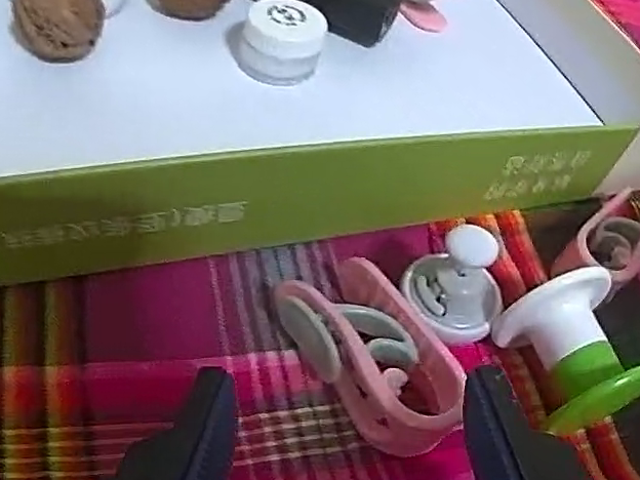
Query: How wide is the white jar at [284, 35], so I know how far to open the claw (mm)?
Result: 26 millimetres, roughly.
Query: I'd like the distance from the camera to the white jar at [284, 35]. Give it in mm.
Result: Maybe 191 millimetres.
